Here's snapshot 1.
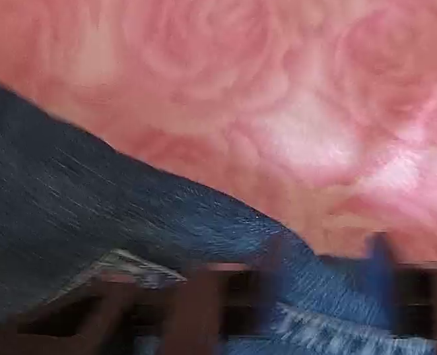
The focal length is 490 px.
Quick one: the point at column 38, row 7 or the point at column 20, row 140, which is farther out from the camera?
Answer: the point at column 38, row 7
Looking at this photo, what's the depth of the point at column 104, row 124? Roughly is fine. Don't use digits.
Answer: twenty-three centimetres
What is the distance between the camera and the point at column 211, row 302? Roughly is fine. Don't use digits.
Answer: nine centimetres
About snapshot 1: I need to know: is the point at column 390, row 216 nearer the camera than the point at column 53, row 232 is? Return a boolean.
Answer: false
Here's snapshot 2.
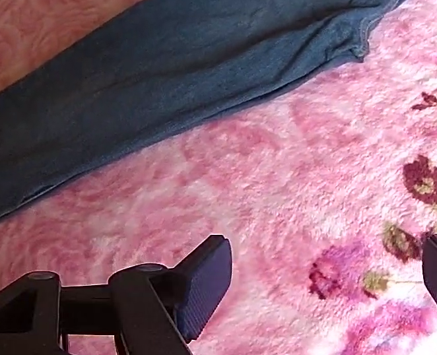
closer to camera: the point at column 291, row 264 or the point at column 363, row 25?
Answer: the point at column 291, row 264
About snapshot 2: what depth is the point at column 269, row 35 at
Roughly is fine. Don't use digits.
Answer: fifty-five centimetres
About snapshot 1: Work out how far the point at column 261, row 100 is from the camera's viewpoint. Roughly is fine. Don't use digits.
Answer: twenty-four centimetres
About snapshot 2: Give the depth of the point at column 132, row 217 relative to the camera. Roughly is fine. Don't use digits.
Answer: forty-eight centimetres
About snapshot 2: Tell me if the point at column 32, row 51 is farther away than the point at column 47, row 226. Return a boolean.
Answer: true
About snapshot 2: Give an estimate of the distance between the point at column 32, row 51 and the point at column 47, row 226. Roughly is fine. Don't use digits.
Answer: twenty-eight centimetres
